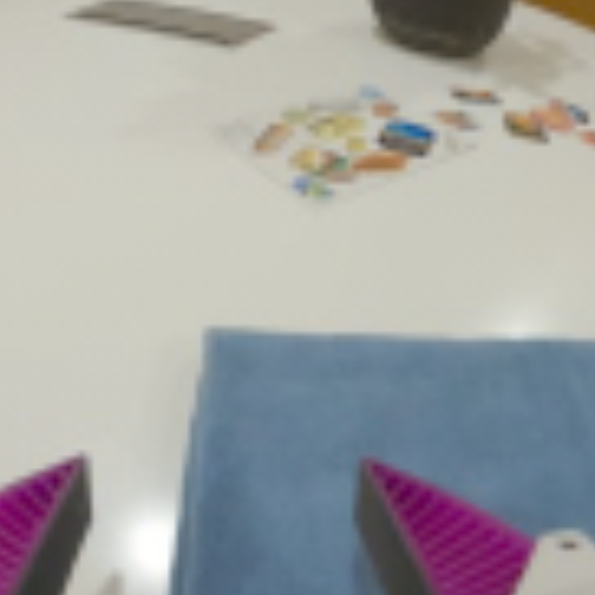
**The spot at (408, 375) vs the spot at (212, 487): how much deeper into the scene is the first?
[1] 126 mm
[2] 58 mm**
2

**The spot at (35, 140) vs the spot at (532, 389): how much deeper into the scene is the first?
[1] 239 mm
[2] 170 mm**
2

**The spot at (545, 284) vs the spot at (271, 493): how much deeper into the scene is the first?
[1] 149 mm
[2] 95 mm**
1

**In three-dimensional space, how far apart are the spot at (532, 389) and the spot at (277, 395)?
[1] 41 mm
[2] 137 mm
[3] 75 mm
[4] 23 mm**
2

